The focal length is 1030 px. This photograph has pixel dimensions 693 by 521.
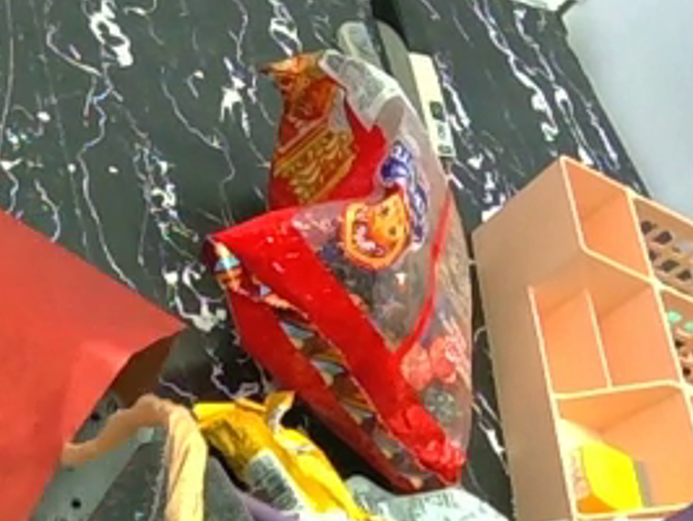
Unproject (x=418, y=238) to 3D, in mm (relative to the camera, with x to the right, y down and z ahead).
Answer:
(34, -10, 528)

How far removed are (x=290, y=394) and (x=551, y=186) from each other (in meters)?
0.278

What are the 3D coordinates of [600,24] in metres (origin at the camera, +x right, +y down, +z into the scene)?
(0.253, -0.237, 1.107)

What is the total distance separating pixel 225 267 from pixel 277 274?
2.5 centimetres

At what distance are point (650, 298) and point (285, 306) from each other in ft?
0.957

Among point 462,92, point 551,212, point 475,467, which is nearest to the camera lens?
point 475,467

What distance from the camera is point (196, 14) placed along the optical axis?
70.8cm

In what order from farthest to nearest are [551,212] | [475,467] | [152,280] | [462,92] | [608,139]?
[608,139], [462,92], [551,212], [475,467], [152,280]

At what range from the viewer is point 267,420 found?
0.497m

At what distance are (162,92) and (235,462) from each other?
259mm

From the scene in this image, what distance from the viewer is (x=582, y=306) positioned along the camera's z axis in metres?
0.672

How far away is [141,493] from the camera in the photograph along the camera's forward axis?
0.119 meters

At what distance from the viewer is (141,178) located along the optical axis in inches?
22.96

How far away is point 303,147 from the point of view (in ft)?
1.947

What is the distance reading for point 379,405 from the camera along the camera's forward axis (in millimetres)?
508

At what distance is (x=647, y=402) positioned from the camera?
2.079ft

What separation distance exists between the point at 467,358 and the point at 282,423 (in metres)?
0.110

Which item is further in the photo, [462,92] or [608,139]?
[608,139]

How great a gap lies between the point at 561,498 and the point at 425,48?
0.344m

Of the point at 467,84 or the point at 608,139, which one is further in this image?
the point at 608,139

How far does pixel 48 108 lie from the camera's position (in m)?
0.570

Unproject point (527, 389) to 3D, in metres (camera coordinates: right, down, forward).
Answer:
(0.110, 0.081, 0.650)
